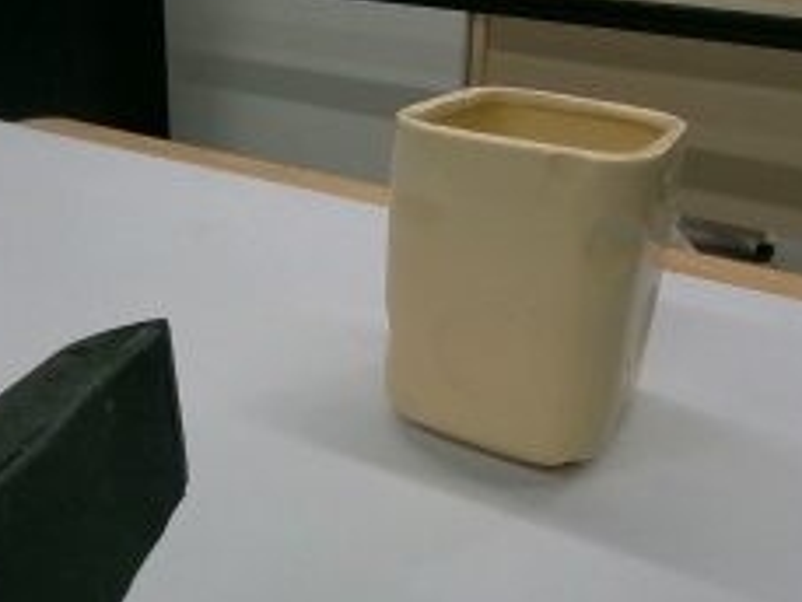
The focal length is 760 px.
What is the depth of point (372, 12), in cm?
154.3
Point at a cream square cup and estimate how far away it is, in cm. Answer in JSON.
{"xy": [534, 169], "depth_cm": 20.9}
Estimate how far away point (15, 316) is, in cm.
32.5
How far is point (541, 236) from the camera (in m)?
0.216
